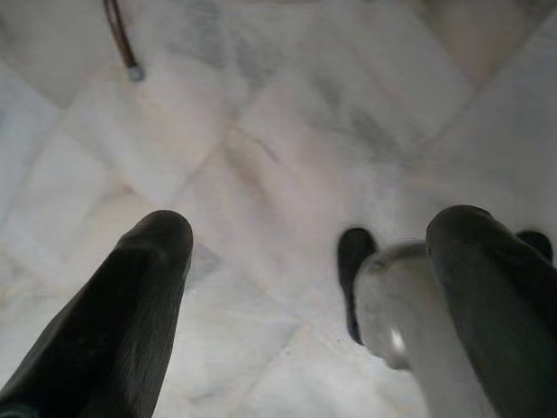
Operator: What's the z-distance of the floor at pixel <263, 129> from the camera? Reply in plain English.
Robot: The floor at pixel <263, 129> sits about 61.2 cm away.
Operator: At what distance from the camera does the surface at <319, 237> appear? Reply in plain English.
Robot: Maybe 60.6 cm.
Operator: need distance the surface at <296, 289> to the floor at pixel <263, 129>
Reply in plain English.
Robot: The distance is about 27.1 cm.
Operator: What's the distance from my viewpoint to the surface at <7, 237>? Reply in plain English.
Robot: The depth is 67.1 cm.
